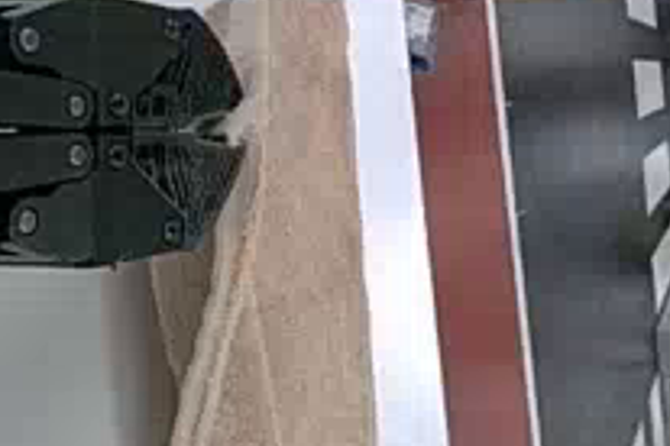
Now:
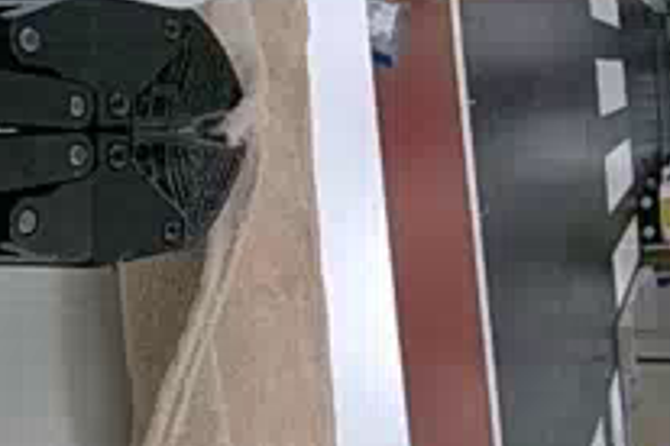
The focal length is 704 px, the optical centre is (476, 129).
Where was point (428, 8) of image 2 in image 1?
[465, 10]
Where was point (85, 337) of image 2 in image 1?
[122, 344]
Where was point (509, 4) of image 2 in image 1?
[546, 6]
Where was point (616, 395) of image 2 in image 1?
[656, 401]
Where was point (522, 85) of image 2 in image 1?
[560, 87]
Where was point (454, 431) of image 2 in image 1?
[493, 435]
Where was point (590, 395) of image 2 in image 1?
[630, 400]
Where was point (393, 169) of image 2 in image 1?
[430, 172]
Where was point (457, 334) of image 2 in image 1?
[496, 338]
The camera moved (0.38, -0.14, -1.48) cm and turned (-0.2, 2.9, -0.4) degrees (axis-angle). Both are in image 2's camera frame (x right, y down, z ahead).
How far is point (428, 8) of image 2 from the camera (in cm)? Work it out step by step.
Match in image 1: (465, 10)
Lens distortion: small
Corrected for the turn = (465, 10) rotated by (0.2, -2.9, 0.4) degrees = (430, 7)
Parallax in x = 430 - 428 = 2 px, too small to triangulate
Depth: about 287.1 cm
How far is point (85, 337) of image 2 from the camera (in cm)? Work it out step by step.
Match in image 1: (122, 344)
Lens distortion: small
Corrected for the turn = (122, 344) rotated by (0.2, -2.9, 0.4) degrees = (75, 345)
Parallax in x = 75 - 85 = -10 px
Pixels from centre = 75 - 476 = -401 px
Depth = (focal length * move right - pixels from centre * move ahead) / parallax = (704 * 0.38 - (-401) * (-1.48)) / (-10) = (267.52 - 593.48) / (-10) = -325.96 / (-10) = 32.6 cm
